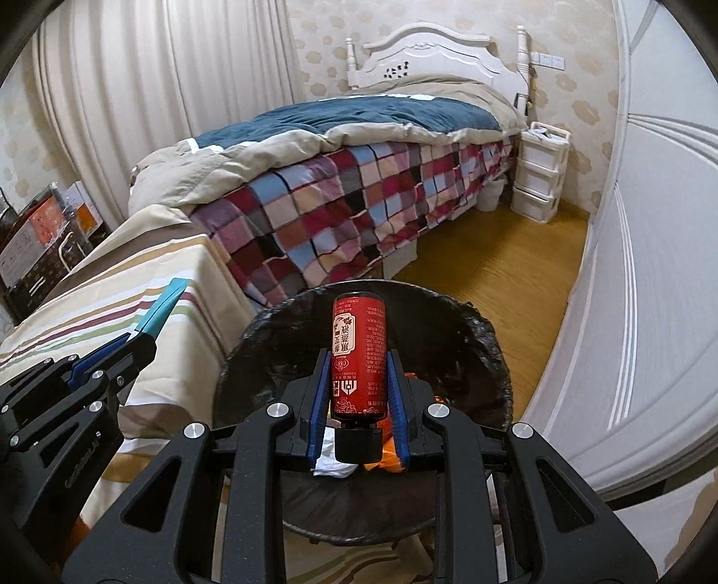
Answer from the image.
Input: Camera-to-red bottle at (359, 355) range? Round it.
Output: About 0.11 m
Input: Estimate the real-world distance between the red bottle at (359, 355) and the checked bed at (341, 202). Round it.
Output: About 0.58 m
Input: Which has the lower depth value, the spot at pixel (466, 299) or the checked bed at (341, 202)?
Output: The checked bed at (341, 202)
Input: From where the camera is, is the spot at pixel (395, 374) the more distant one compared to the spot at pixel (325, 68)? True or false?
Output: False
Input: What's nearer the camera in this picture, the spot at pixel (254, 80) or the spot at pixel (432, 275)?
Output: The spot at pixel (432, 275)
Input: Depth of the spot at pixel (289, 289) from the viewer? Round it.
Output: About 0.63 m
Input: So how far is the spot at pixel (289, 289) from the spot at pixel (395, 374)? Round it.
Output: About 0.56 m
